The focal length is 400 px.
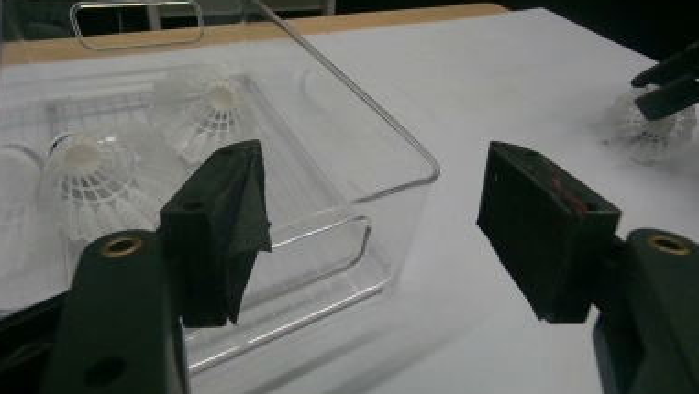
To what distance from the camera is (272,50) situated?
0.962 feet

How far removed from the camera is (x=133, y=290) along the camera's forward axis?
0.063m

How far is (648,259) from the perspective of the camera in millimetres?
65

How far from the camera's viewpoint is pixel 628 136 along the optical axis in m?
0.344

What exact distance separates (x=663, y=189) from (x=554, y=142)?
89mm

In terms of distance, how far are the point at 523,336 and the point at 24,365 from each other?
0.661ft

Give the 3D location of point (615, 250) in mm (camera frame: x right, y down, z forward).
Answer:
(50, 10, 74)

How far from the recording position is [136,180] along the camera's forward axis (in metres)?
0.236

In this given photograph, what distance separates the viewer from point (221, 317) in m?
0.083

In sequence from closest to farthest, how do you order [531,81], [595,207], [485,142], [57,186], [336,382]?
[595,207] < [336,382] < [57,186] < [485,142] < [531,81]

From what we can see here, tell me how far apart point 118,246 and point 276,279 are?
0.277ft

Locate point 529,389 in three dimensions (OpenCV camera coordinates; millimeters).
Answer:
(82, 88, 180)

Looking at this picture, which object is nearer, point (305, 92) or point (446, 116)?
point (305, 92)

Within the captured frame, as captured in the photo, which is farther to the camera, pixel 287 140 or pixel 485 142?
pixel 485 142

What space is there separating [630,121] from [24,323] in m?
0.414

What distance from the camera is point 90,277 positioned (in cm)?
6.6

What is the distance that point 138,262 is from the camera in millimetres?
69

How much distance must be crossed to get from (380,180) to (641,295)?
15.6cm

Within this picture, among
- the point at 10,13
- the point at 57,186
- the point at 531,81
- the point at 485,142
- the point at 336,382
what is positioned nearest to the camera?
the point at 336,382

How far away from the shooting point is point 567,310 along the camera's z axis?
80mm

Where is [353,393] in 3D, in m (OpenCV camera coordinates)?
(0.002, 0.084, 0.170)

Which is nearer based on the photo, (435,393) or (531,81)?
(435,393)

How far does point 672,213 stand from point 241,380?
31.8cm
